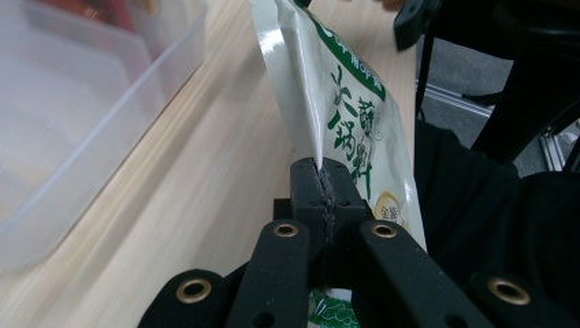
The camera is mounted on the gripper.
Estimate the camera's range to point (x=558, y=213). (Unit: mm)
274 mm
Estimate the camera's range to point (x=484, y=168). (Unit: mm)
329 mm
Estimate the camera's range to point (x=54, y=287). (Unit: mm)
156 mm
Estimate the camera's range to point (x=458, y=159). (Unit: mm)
334 mm
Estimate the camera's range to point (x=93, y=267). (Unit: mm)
164 mm
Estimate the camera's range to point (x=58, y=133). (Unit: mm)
190 mm
